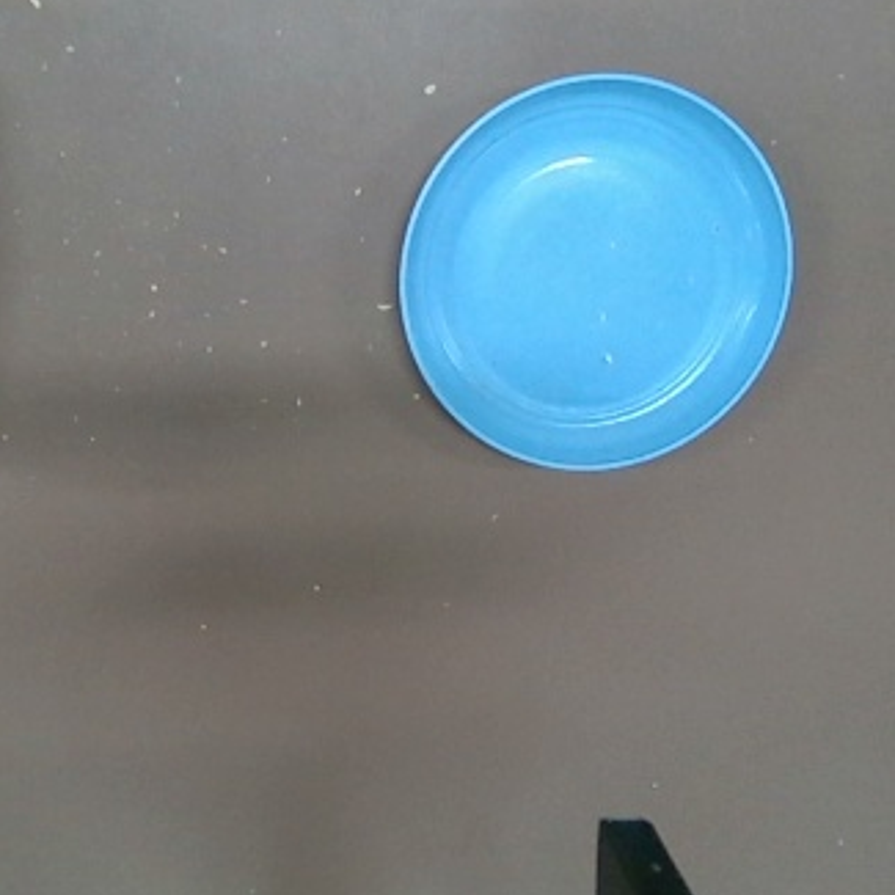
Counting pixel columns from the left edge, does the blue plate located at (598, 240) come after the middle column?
yes
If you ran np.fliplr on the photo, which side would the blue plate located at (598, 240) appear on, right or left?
left
